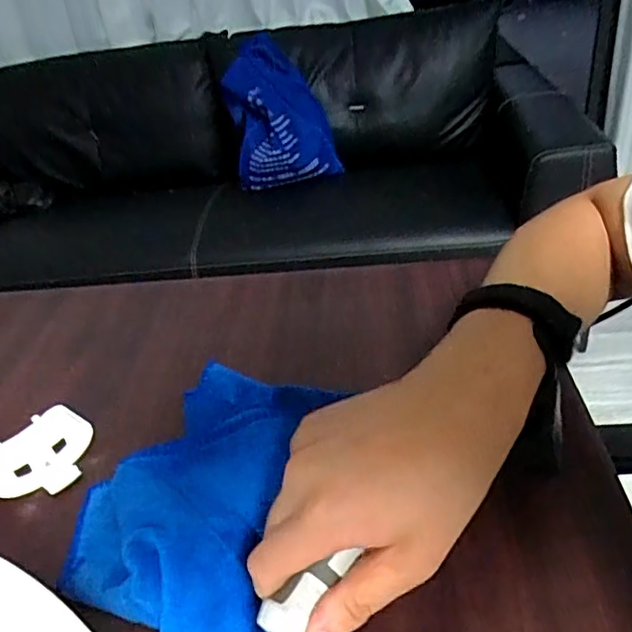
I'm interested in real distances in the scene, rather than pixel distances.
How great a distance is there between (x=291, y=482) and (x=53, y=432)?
0.874 ft

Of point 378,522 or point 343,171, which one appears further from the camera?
point 343,171

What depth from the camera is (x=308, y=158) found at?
160.1 cm

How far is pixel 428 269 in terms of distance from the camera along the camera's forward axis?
55.5cm

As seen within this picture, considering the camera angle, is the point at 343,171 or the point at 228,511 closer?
the point at 228,511

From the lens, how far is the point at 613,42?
6.032 ft

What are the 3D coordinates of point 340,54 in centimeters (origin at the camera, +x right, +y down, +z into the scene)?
(7.4, -79.1, 172.1)

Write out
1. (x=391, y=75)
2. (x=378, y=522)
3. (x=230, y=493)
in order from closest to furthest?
(x=378, y=522) < (x=230, y=493) < (x=391, y=75)

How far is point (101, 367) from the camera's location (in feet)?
1.66

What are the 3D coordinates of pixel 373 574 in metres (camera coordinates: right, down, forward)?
(0.023, 0.103, 0.226)

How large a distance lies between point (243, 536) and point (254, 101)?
4.569 ft

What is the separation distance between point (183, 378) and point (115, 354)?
7.5cm

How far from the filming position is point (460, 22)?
1789mm

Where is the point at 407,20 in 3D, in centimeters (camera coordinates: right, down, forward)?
(30.9, -99.9, 192.1)

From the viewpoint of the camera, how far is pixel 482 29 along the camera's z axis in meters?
1.80

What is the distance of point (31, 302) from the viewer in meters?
0.60

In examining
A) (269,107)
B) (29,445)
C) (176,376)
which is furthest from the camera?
(269,107)

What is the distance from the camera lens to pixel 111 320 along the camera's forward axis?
1.785 ft

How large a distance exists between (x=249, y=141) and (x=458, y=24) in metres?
0.83

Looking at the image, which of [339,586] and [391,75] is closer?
[339,586]

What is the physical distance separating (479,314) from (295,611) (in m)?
0.17

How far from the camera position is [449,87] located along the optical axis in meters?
1.76

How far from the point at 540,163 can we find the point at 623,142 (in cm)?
83.9
